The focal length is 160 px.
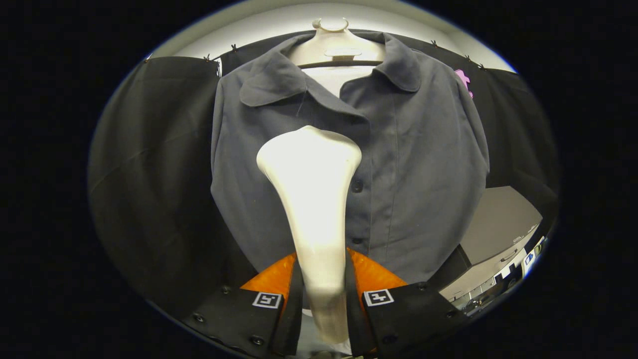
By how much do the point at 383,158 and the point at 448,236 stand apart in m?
0.228

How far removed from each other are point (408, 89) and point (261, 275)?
10.63 inches

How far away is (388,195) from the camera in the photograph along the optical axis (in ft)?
0.650

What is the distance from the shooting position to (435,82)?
0.470 ft

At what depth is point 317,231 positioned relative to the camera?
0.359ft

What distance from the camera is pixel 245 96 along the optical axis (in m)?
0.153

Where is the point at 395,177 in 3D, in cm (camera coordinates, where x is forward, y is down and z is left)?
(19.3, -0.7, -9.3)

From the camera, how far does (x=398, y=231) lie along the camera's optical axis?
0.212 meters

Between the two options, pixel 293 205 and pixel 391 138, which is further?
pixel 391 138

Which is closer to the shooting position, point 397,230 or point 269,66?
point 269,66

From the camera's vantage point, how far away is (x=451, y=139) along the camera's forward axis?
0.563ft

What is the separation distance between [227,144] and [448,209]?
1.200 feet

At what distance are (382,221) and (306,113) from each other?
190mm

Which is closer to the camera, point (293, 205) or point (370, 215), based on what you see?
point (293, 205)

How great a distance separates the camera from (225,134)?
19.3 cm

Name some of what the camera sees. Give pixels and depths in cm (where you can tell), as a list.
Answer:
- pale hanger (333,47)
- shirt (399,169): 19.1 cm
- garment steamer (313,199): 11.6 cm

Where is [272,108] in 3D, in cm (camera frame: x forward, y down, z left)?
(16.8, -10.1, 6.1)

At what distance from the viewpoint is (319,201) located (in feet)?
0.380
